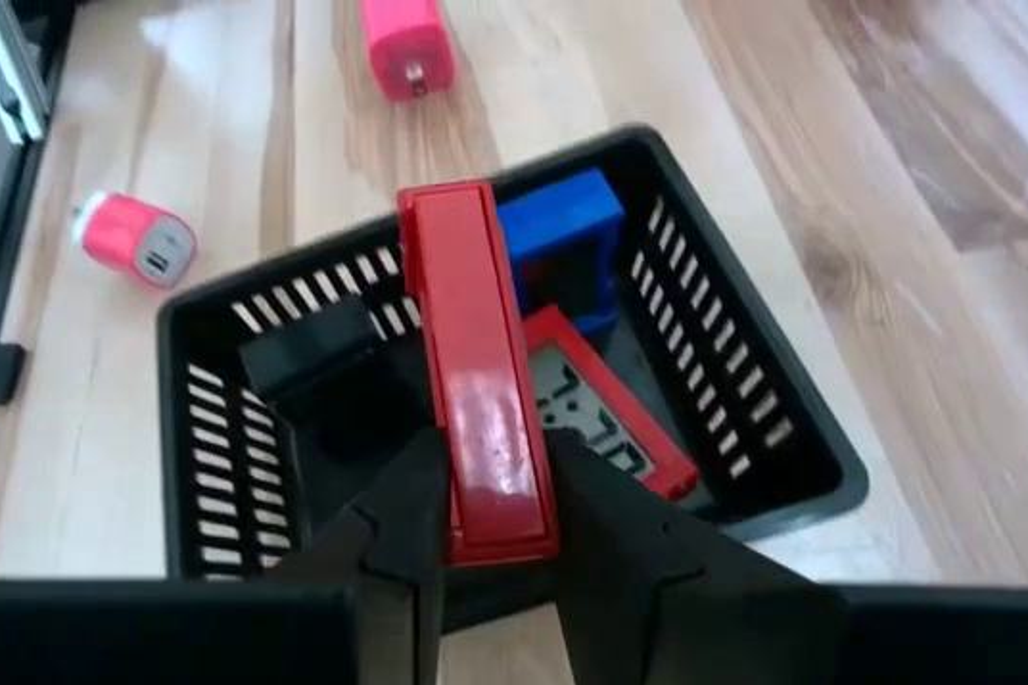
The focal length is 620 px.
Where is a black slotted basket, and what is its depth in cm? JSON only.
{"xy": [697, 352], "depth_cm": 17.2}
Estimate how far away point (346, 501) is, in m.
0.200
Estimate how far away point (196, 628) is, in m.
0.035
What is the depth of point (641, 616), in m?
0.063
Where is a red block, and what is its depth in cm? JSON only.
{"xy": [455, 252], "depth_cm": 10.9}
